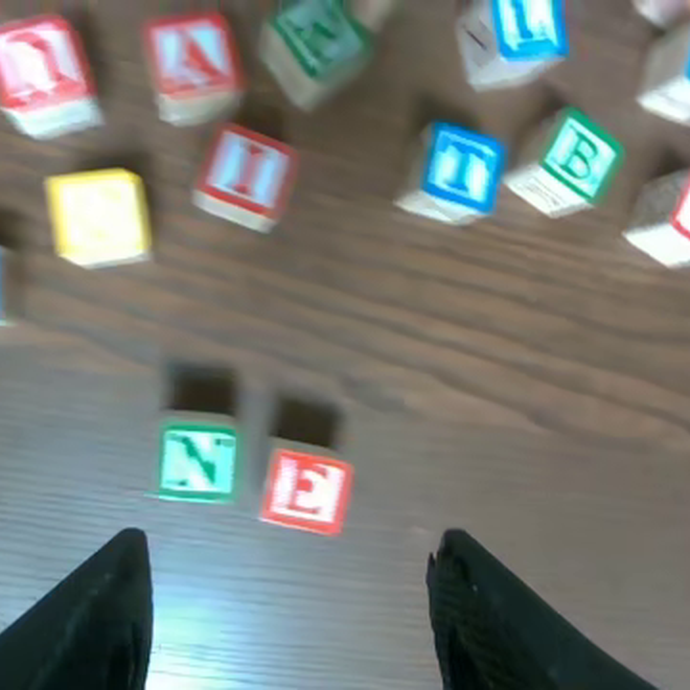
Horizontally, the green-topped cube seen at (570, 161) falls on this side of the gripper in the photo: right
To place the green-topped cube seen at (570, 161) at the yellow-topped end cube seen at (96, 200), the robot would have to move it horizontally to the left in the image.
